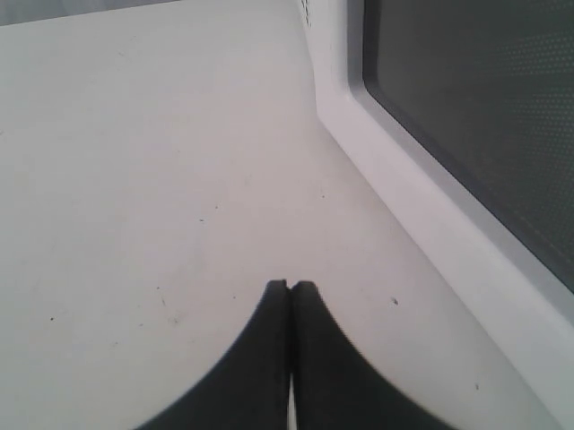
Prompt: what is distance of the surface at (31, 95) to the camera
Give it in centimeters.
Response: 48.8 centimeters

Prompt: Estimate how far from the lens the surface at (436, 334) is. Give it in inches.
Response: 9.6 inches

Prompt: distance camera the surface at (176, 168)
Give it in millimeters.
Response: 373 millimeters

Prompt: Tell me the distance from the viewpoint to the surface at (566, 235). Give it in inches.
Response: 6.7 inches

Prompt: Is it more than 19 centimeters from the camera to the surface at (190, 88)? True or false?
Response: true

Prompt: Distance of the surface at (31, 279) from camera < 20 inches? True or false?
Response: true

